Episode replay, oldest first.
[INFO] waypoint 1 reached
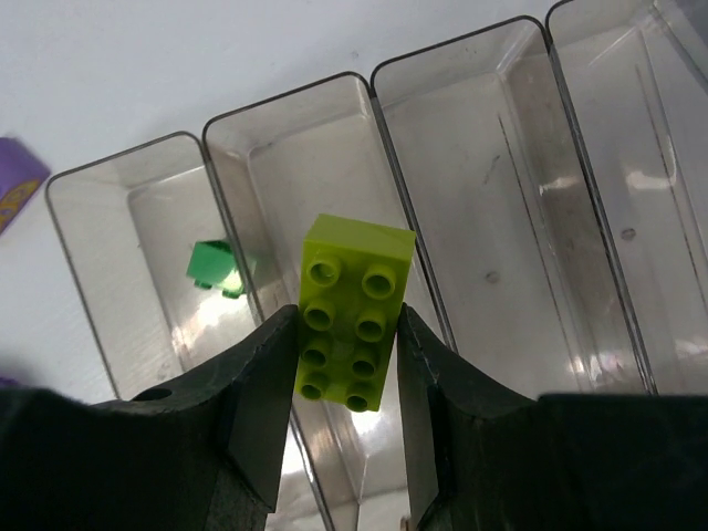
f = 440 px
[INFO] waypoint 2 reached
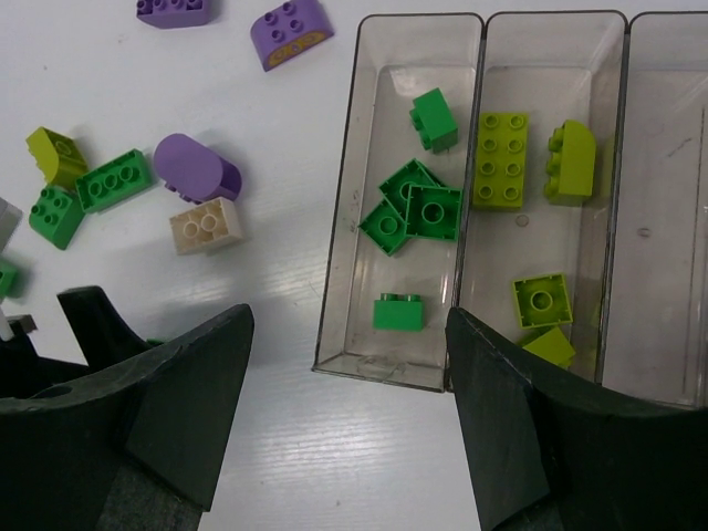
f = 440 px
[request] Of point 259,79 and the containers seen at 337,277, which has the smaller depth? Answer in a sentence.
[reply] Of point 259,79 and the containers seen at 337,277, the one in front from the camera's view is the containers seen at 337,277.
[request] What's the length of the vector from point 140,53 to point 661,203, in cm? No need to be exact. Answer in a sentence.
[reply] The straight-line distance between point 140,53 and point 661,203 is 43 cm.
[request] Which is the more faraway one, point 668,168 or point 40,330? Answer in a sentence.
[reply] From the camera's viewpoint, the farther of point 668,168 and point 40,330 is point 40,330.
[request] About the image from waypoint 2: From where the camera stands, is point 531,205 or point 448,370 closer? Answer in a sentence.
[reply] From the camera's viewpoint, the closer of point 531,205 and point 448,370 is point 448,370.
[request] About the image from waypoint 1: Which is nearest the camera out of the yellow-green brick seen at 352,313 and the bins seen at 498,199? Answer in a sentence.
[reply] Of the yellow-green brick seen at 352,313 and the bins seen at 498,199, the one in front from the camera's view is the yellow-green brick.
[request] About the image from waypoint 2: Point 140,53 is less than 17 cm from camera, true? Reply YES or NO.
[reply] NO
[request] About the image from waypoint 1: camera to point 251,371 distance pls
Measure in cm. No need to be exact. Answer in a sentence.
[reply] In camera coordinates, point 251,371 has a depth of 9 cm.
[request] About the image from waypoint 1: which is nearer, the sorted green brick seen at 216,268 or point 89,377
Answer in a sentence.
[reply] When the sorted green brick seen at 216,268 and point 89,377 are compared by distance to the camera, the closer is the sorted green brick seen at 216,268.
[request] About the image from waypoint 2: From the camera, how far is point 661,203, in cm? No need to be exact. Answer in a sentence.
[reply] The estimated depth of point 661,203 from the camera is 29 cm.
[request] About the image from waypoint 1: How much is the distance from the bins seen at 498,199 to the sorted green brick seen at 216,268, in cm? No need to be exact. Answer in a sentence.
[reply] As the crow flies, the bins seen at 498,199 to the sorted green brick seen at 216,268 is 16 cm.
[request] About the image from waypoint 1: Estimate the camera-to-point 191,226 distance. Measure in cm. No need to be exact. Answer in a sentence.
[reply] The estimated depth of point 191,226 from the camera is 26 cm.
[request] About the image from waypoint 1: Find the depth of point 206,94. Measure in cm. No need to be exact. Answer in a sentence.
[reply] Seen from the camera, point 206,94 lies at a depth of 25 cm.
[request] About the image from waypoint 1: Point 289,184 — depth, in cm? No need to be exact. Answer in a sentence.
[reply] Point 289,184 has a depth from the camera of 25 cm.
